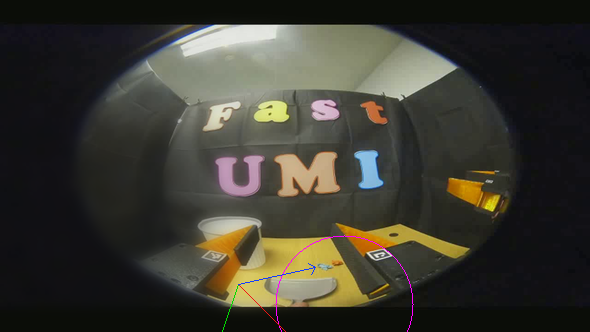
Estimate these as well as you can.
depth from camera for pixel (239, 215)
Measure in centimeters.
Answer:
76.4
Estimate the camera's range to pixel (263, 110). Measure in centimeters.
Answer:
89.4
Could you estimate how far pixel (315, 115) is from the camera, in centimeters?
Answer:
86.4
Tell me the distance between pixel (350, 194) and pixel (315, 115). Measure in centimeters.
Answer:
58.6
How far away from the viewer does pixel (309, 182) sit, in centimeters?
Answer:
78.8
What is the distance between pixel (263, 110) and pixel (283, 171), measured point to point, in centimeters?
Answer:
48.8
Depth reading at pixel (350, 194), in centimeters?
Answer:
77.6
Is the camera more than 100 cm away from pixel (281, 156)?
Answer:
No
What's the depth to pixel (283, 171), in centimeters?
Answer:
80.4
